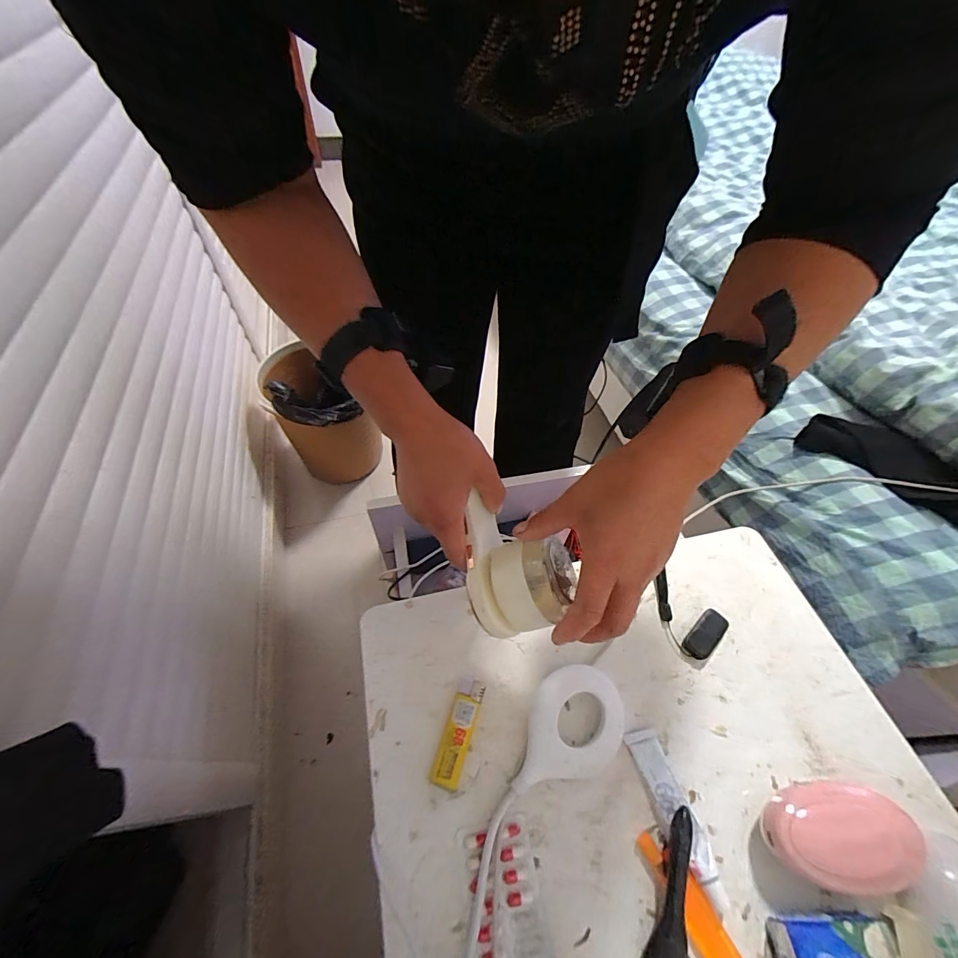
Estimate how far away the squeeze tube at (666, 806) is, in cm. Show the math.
Edge pixels: (632, 731), (725, 914)
Actual size ≈ 16.5 cm
Size in pixels = √((725 − 632)² + (914 − 731)²) = 205 px
Focal length ≈ 410 px
Depth = focal length × actual size / size in pixels = 410 × 16.5 / 205 = 33.0 cm
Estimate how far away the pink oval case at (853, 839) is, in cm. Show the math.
Edge pixels: (760, 817), (926, 859)
Actual size ≈ 13.0 cm
Size in pixels = √((926 − 760)² + (859 − 817)²) = 171 px
Depth = focal length × actual size / size in pixels = 410 × 13.0 / 171 = 31.2 cm
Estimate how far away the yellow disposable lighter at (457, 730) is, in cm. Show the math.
Edge pixels: (472, 680), (442, 789)
Actual size ≈ 9.7 cm
Size in pixels = √((472 − 442)² + (789 − 680)²) = 113 px
Depth = focal length × actual size / size in pixels = 410 × 9.7 / 113 = 35.2 cm
